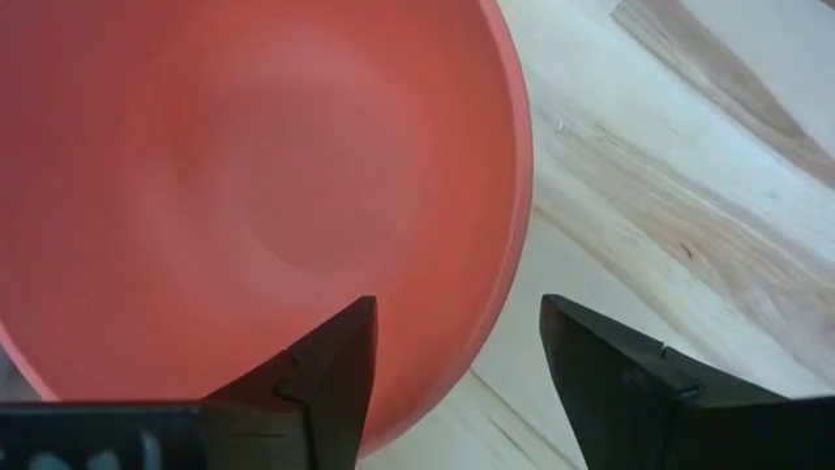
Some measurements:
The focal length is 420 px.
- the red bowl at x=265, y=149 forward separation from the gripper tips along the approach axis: 61 millimetres
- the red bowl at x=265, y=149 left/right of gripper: left
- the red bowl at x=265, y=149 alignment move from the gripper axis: 67 millimetres left and 31 millimetres up
